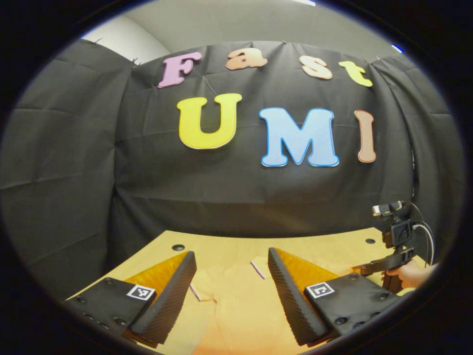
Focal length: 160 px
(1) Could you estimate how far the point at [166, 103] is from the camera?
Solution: 81cm
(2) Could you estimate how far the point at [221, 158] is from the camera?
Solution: 75cm
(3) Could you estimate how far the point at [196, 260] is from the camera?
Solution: 50cm
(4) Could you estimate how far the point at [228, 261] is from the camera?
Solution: 51cm
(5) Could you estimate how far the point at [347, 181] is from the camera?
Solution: 65cm
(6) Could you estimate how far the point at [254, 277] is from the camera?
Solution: 40cm
